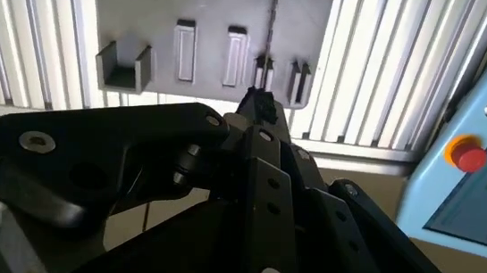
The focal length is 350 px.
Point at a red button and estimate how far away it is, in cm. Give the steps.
Pixel: (469, 158)
Edge pixels: (457, 145), (481, 168)
Size in the image = √((481 - 457)² + (168 - 145)²) = 33 px
Physical size ≈ 3.1 cm
Depth = focal length · physical size / size in the image = 350 · 3.1 / 33 = 32.9 cm
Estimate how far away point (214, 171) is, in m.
0.109
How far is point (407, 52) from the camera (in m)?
0.348
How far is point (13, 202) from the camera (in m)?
0.066
